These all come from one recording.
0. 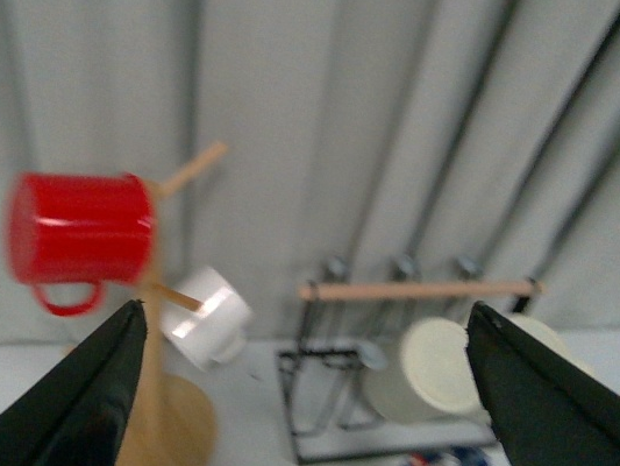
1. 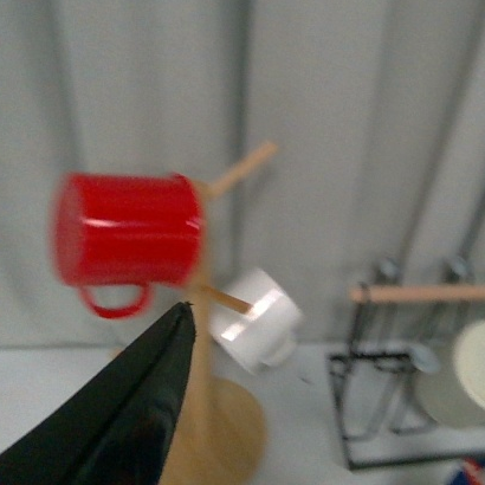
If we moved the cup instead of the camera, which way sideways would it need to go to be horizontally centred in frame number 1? Right.
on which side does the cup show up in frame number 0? Left.
